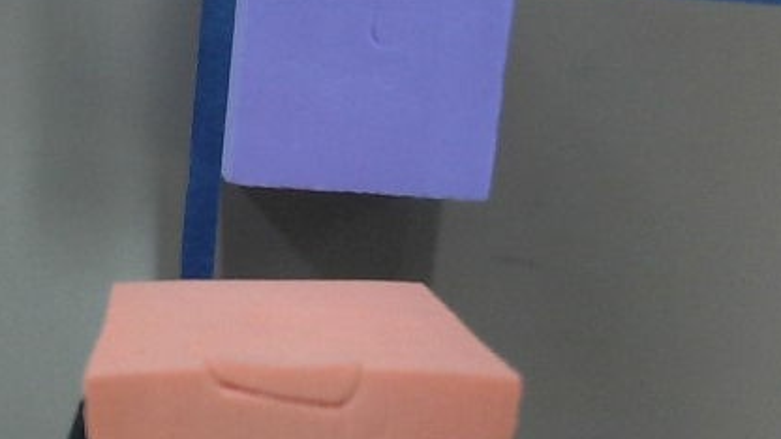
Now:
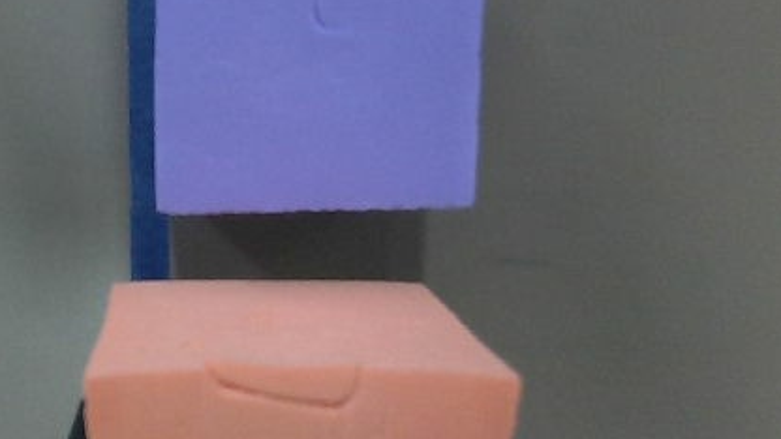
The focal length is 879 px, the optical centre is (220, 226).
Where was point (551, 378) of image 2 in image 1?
[536, 367]
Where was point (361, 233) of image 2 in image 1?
[383, 226]
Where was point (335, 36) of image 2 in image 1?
[387, 51]
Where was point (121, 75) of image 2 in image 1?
[189, 72]
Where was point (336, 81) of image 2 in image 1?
[385, 88]
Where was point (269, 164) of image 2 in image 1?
[324, 150]
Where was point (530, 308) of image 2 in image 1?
[523, 304]
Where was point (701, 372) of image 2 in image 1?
[666, 373]
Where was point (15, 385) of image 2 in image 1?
[71, 333]
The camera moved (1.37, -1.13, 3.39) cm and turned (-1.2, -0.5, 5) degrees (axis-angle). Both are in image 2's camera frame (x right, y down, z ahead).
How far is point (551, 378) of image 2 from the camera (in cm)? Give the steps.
In image 1: (536, 367)
Lens distortion: small
With the camera's turn undone = (536, 367) rotated by (1.2, 0.5, -5) degrees = (554, 320)
Disparity in y = 320 - 378 = -58 px
Pixels from centre = 320 - 226 = 94 px
Depth = (focal length * move down - pixels from centre * move ahead) / disparity = (879 * (-1.13) - 94 * 3.39) / (-58) = (-993.27 - 318.66) / (-58) = -1311.93 / (-58) = 22.6 cm
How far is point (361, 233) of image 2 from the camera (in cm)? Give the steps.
In image 1: (383, 226)
Lens distortion: small
With the camera's turn undone = (383, 226) rotated by (1.2, 0.5, -5) degrees = (390, 193)
Disparity in y = 193 - 233 = -40 px
Pixels from centre = 193 - 226 = -33 px
Depth = (focal length * move down - pixels from centre * move ahead) / disparity = (879 * (-1.13) - (-33) * 3.39) / (-40) = (-993.27 - (-111.87)) / (-40) = -881.4 / (-40) = 22.0 cm
